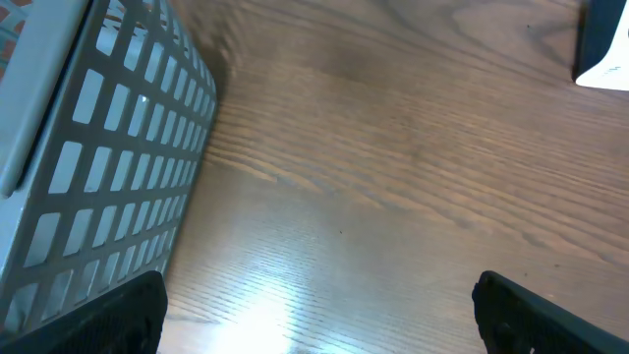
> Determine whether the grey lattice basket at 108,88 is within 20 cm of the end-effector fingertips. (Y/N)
Y.
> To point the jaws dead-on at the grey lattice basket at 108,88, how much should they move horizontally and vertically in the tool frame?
Left 11.1 cm, then up 4.0 cm.
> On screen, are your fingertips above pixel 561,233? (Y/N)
N.
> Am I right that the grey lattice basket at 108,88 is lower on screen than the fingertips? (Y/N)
N.
